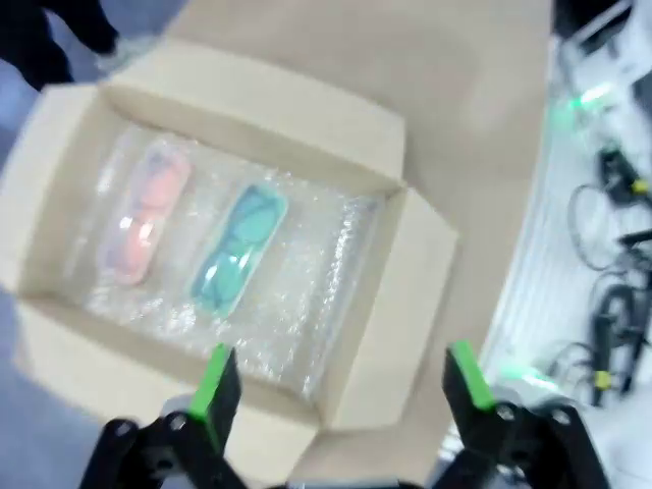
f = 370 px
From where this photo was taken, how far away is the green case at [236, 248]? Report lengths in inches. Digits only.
15.7
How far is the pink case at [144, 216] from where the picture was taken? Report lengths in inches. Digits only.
16.1
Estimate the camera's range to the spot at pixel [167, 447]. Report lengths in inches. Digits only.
3.3
